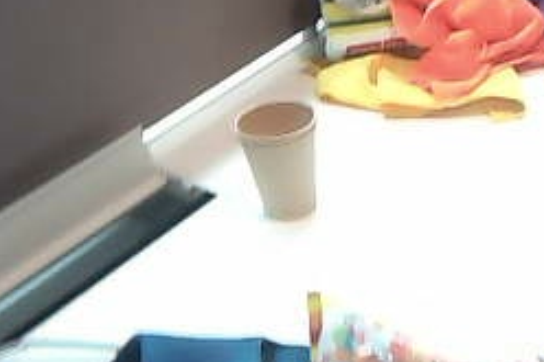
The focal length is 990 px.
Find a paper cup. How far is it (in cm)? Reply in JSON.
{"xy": [273, 134], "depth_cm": 93.7}
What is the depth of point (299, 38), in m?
1.24
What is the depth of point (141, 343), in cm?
71.0
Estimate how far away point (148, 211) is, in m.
0.99
